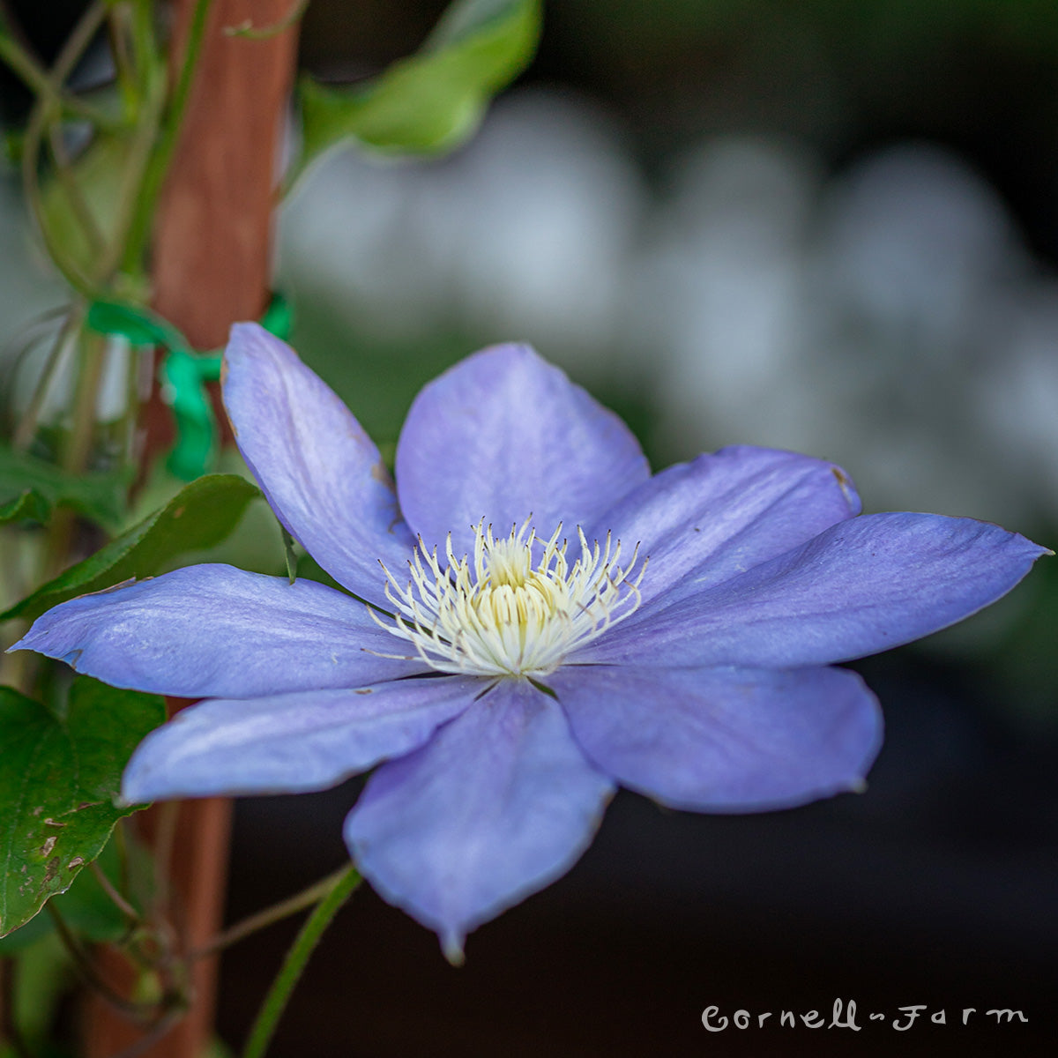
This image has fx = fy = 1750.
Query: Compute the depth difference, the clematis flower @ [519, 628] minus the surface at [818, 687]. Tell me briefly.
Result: Close to 0.043m.
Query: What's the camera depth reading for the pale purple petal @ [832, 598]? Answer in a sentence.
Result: The pale purple petal @ [832, 598] sits about 0.240m away.
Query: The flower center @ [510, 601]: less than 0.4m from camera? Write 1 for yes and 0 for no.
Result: 1
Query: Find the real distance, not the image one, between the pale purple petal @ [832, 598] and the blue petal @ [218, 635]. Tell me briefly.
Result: 0.085m or so.
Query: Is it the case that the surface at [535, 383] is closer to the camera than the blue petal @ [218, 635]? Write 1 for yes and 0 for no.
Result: 0
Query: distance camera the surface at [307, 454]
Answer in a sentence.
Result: It's about 0.268m away.
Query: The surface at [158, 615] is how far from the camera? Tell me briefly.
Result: Somewhere near 0.240m.
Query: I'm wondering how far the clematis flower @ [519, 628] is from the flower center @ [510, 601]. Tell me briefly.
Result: roughly 0.005m
